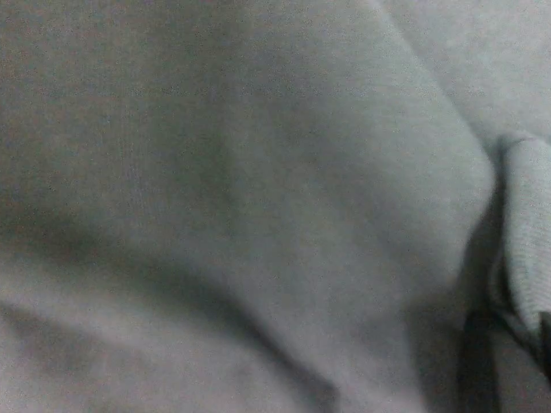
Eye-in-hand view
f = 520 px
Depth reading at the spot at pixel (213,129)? From where the picture was taken, the spot at pixel (213,129) is about 13.2 cm away.
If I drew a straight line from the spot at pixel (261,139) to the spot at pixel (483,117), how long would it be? The vector from the spot at pixel (261,139) to the spot at pixel (483,117) has a length of 6.1 cm.
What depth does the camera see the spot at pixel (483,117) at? Measured from the camera, the spot at pixel (483,117) is 13.8 cm away.
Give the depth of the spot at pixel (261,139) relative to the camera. In camera coordinates, the spot at pixel (261,139) has a depth of 13.2 cm.
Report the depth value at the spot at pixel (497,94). Measured from the camera, the spot at pixel (497,94) is 13.9 cm away.
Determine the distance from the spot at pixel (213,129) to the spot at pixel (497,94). A string stretched from the spot at pixel (213,129) to the spot at pixel (497,94) would measure 7.7 cm.
